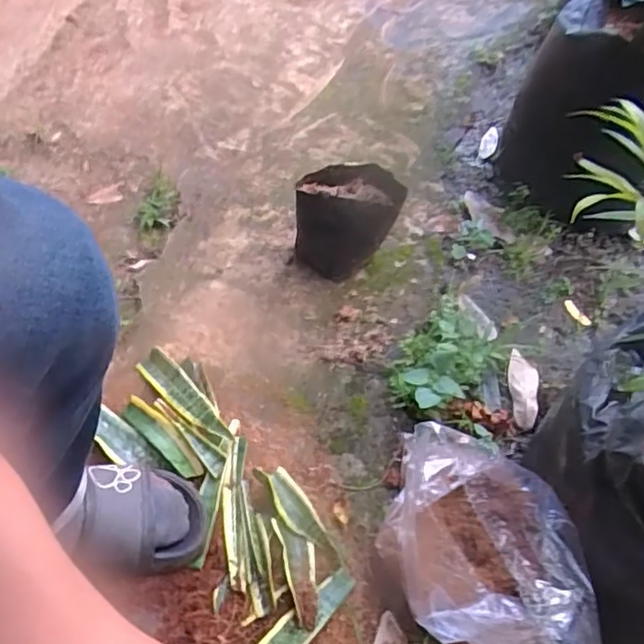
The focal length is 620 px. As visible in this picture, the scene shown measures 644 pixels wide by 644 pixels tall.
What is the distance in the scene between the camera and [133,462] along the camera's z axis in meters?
0.740

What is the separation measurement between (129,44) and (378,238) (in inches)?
29.46

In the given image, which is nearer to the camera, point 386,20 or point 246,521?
point 246,521

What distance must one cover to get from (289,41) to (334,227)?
2.236ft

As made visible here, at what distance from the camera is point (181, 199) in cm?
103.7

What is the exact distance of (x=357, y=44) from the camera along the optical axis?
1481 mm

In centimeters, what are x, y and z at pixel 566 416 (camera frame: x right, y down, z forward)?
(26.4, 10.4, 68.5)

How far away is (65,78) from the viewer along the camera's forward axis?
1.169 meters

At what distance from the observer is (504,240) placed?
1.082m

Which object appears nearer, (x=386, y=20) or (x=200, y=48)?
(x=200, y=48)

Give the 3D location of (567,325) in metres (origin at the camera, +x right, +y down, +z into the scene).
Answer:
(0.386, 0.008, 1.008)

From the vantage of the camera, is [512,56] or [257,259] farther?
[512,56]

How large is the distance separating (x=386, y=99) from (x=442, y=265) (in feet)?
1.471

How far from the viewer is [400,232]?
1046 mm

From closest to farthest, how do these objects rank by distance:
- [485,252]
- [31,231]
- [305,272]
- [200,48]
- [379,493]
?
[31,231] → [379,493] → [305,272] → [485,252] → [200,48]

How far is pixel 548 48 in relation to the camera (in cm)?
106.3

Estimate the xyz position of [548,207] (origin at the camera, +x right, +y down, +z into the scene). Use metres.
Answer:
(0.388, -0.194, 1.107)

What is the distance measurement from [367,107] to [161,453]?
0.824m

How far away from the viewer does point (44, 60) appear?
1.198 metres

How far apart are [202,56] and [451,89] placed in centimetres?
53.9

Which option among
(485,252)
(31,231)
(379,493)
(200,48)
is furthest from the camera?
(200,48)

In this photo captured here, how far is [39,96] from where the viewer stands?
112.8 cm

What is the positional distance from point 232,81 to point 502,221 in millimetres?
587
